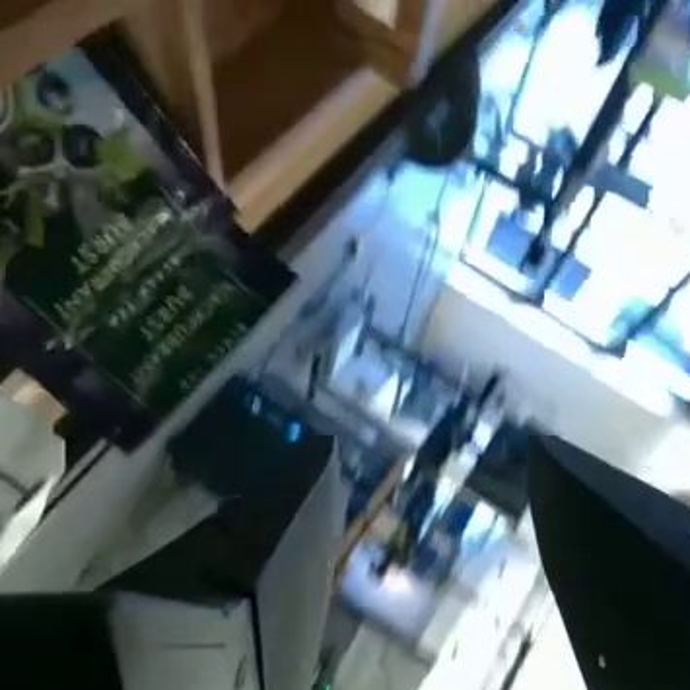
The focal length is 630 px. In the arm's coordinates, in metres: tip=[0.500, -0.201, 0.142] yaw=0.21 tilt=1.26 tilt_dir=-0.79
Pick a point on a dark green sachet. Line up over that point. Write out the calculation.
Dark green sachet: at (84, 253)
Where the gripper would land: (11, 202)
Gap right in the image: about 0.001 m
Gap up in the image: about -0.015 m
Image right, in the arm's axes = (cos(yaw), sin(yaw)) = (cos(0.21), sin(0.21)) = (0.978, 0.208)
Image up, in the arm's axes = (-sin(yaw), cos(yaw)) = (-0.208, 0.978)
Move = gap right * image right + gap up * image up = 0.001 * (0.978, 0.208) + (-0.015) * (-0.208, 0.978) = (0.004, -0.014) m
Target = tip + move = (0.500, -0.201) + (0.004, -0.014) = (0.504, -0.215) m
Distance to move = sqrt(0.004^2 + (-0.014)^2) = 0.015 m
Lined up before the move (within 0.02 m)? 0.015 < 0.02, so yes
